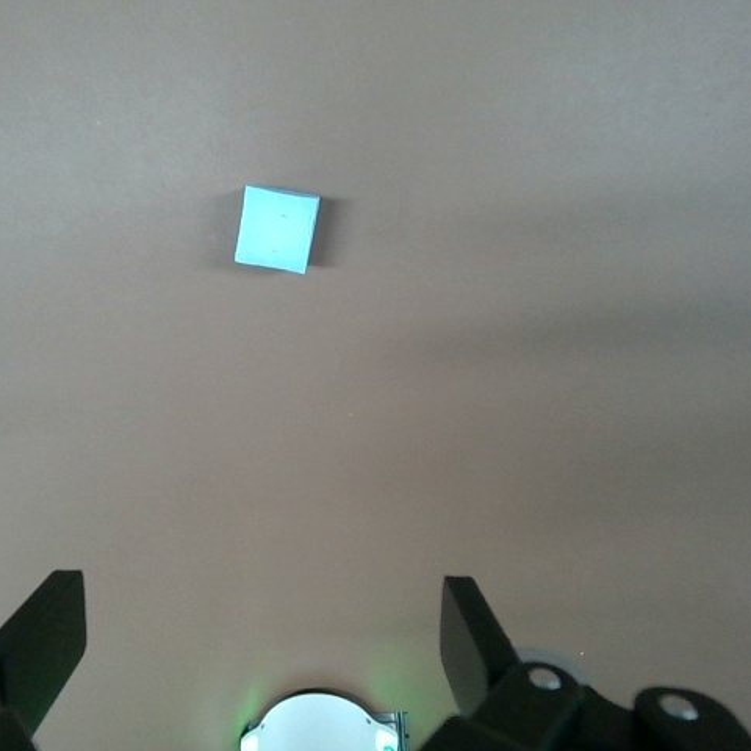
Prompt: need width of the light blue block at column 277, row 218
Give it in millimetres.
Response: around 58 millimetres

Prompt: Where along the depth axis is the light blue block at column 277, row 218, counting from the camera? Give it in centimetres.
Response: around 48.4 centimetres

